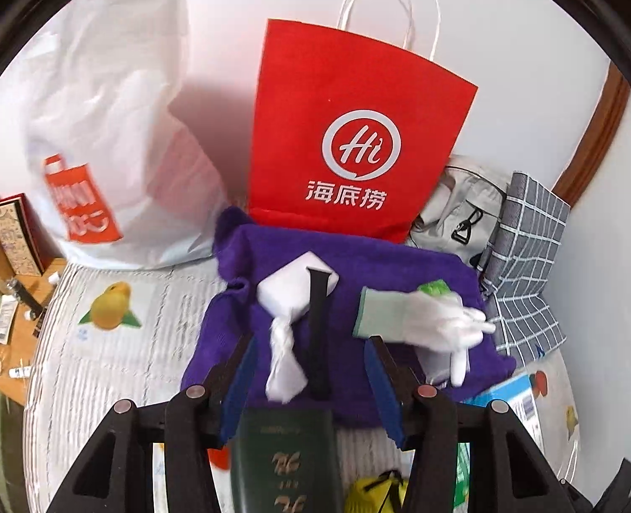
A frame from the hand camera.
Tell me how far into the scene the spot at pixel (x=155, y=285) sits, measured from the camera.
26.0 centimetres
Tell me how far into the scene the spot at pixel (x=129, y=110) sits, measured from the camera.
12.6 centimetres
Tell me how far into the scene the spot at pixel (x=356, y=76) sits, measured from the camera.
19.7 centimetres
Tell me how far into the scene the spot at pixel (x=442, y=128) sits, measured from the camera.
24.0 centimetres
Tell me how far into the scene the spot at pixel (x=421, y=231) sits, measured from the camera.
40.5 centimetres
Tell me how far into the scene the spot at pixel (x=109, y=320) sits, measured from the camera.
21.5 centimetres
